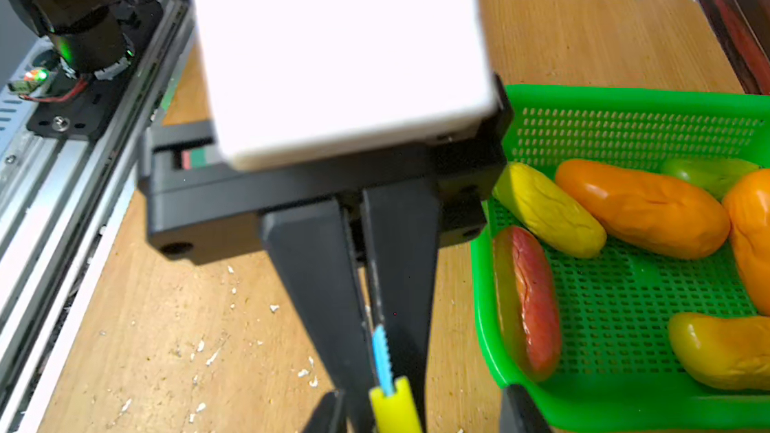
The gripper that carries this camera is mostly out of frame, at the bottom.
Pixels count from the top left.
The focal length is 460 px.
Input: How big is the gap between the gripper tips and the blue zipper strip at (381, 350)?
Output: about 14 millimeters
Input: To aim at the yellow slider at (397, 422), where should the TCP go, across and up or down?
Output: 4 millimeters left, 3 millimeters down
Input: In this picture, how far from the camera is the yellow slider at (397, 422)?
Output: about 97 millimeters
